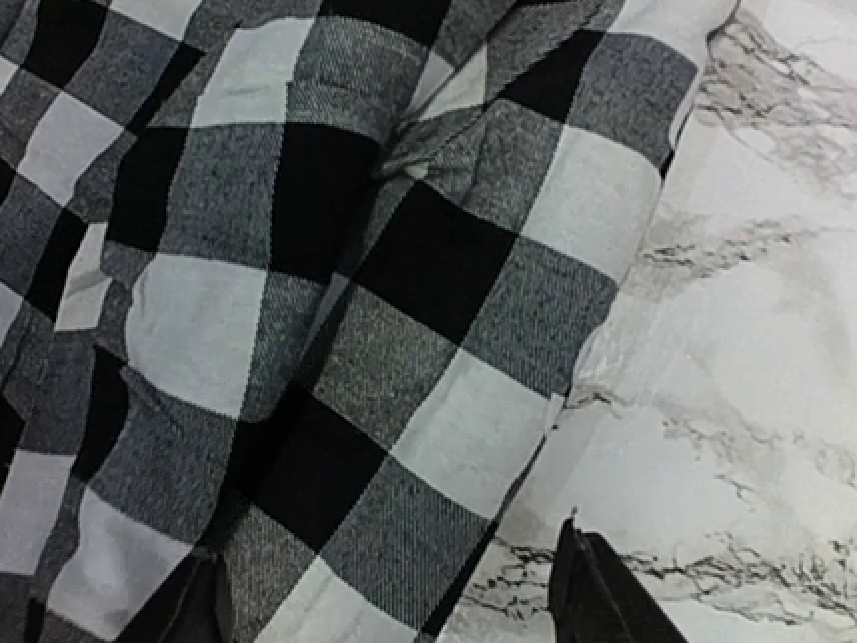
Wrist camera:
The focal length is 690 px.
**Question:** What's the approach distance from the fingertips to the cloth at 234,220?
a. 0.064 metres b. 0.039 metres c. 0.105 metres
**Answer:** c. 0.105 metres

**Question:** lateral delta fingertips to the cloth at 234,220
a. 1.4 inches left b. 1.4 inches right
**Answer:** a. 1.4 inches left

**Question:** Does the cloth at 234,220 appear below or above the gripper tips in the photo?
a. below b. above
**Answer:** b. above

